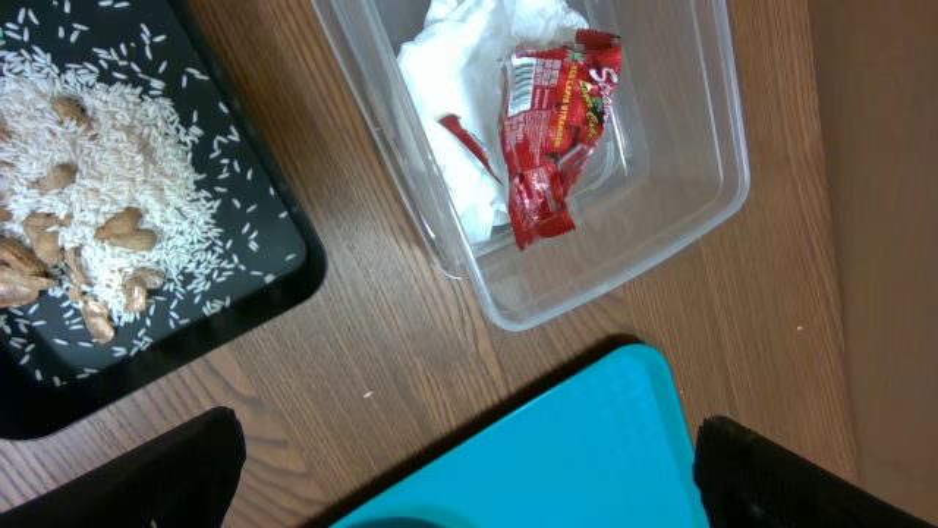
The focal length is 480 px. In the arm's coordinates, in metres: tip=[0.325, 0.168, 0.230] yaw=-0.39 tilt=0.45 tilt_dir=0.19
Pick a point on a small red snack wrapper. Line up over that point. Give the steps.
Small red snack wrapper: at (562, 79)
Going straight down, the gripper lands at: (335, 243)
Gap right in the picture ≈ 0.120 m
Gap up in the picture ≈ 0.099 m
Picture right, in the arm's axes = (cos(yaw), sin(yaw)) = (cos(-0.39), sin(-0.39)) = (0.925, -0.380)
Picture up, in the arm's axes = (-sin(yaw), cos(yaw)) = (0.380, 0.925)
Move = gap right · picture right + gap up · picture up = 0.120 · (0.925, -0.380) + 0.099 · (0.380, 0.925) = (0.149, 0.046) m
Target = tip + move = (0.325, 0.168) + (0.149, 0.046) = (0.474, 0.214) m
Length of the move = √(0.149² + 0.046²) = 0.156 m
Lined up before moving (within 0.02 m)? 0.156 ≥ 0.02, so no
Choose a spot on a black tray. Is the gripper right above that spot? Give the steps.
Black tray: at (90, 374)
Going straight down, the gripper lands at: (335, 243)
Gap right in the picture ≈ -0.142 m
Gap up in the picture ≈ -0.069 m
Picture right, in the arm's axes = (cos(yaw), sin(yaw)) = (cos(-0.39), sin(-0.39)) = (0.925, -0.380)
Picture up, in the arm's axes = (-sin(yaw), cos(yaw)) = (0.380, 0.925)
Move = gap right · picture right + gap up · picture up = -0.142 · (0.925, -0.380) + (-0.069) · (0.380, 0.925) = (-0.158, -0.010) m
Target = tip + move = (0.325, 0.168) + (-0.158, -0.010) = (0.167, 0.158) m
Length of the move = √((-0.158)² + (-0.010)²) = 0.158 m
Lined up (within 0.02 m)? 0.158 ≥ 0.02, so no
